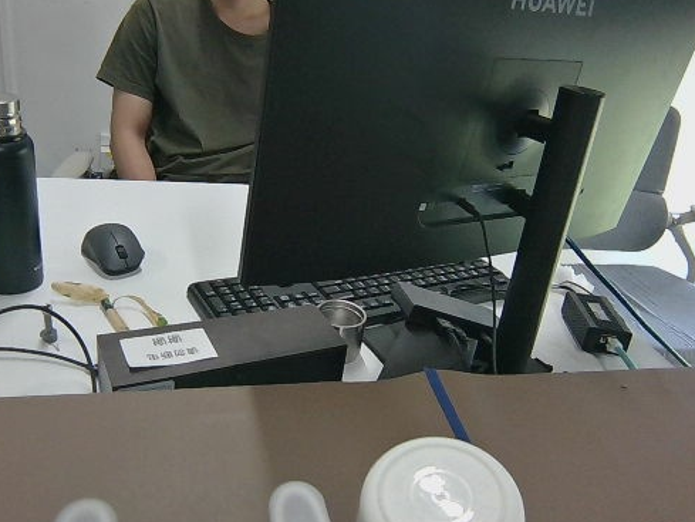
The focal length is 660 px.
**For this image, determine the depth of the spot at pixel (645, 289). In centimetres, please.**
Estimated at 176.0 cm.

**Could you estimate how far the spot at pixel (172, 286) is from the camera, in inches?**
Around 32.6 in.

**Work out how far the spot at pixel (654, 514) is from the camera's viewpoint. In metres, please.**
Approximately 0.461 m.

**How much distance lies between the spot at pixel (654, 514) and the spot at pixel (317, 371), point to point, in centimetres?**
Looks like 31.2 cm.

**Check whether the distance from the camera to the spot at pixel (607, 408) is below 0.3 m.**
No.

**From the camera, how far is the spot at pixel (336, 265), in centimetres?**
Depth: 62.3 cm.

